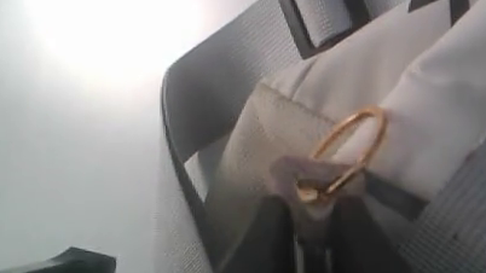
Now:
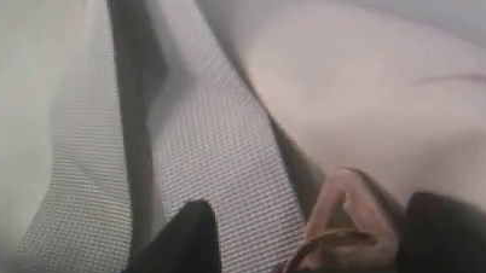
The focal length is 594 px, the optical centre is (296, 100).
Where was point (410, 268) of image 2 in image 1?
on the gripper
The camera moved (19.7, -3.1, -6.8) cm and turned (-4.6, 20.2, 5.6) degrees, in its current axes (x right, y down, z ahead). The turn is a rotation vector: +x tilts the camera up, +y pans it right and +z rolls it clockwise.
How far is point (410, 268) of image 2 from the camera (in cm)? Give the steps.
In image 1: it moves with the camera, so can't triangulate
Estimated depth ≈ 11.2 cm
